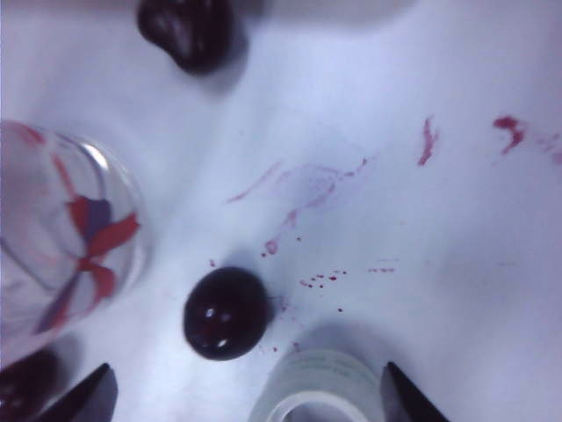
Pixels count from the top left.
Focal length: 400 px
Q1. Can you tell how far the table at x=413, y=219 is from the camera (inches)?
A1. Approximately 5.2 inches

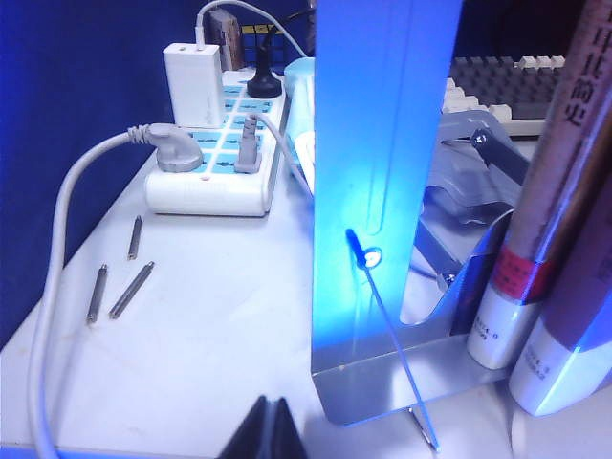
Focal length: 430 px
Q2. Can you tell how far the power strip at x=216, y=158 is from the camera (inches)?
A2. Approximately 15.0 inches

